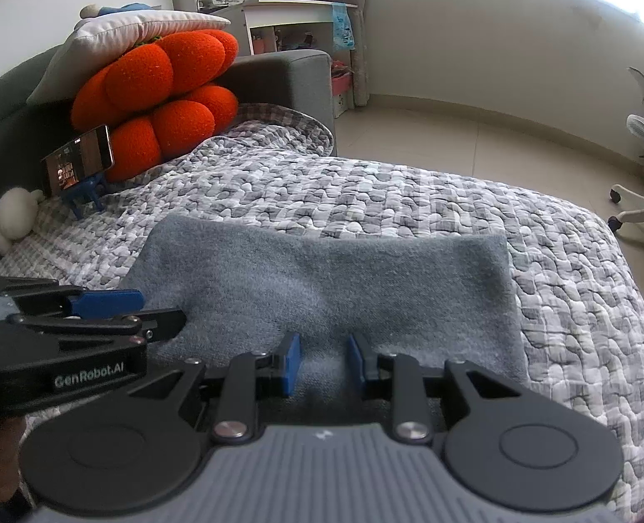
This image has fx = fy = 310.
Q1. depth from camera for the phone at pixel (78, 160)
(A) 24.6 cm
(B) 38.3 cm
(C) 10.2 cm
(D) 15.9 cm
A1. B

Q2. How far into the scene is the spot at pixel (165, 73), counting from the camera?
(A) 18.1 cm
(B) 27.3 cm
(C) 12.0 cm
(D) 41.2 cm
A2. D

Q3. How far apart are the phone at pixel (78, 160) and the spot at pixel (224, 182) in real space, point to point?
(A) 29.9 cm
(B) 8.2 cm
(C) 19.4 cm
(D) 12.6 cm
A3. A

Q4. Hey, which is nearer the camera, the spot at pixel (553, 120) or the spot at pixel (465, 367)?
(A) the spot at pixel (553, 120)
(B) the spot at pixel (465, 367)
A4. B

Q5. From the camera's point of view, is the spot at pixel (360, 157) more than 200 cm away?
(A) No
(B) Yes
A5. A

